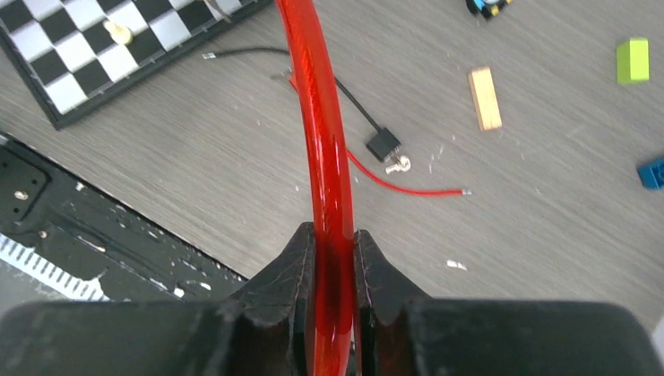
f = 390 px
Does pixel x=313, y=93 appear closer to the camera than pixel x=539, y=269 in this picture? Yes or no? yes
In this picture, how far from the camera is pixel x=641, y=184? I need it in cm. ~50.4 cm
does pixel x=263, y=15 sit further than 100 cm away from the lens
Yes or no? no
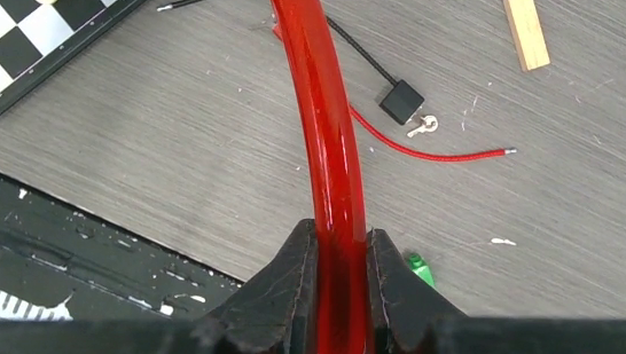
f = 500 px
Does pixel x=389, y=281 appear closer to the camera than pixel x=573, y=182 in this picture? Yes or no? yes
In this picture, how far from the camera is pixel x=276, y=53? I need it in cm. ~48.7 cm
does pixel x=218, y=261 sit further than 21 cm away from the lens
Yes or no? yes
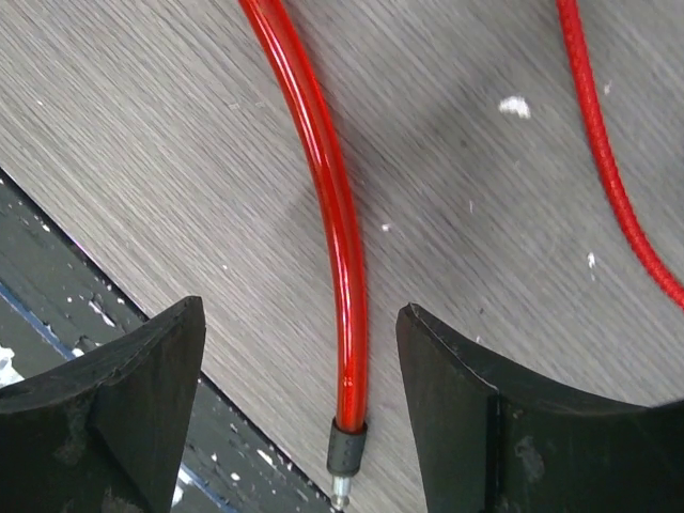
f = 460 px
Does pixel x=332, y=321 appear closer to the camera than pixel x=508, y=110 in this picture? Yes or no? no
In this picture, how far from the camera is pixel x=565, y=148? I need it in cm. ~16.3 cm
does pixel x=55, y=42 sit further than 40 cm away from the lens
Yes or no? no
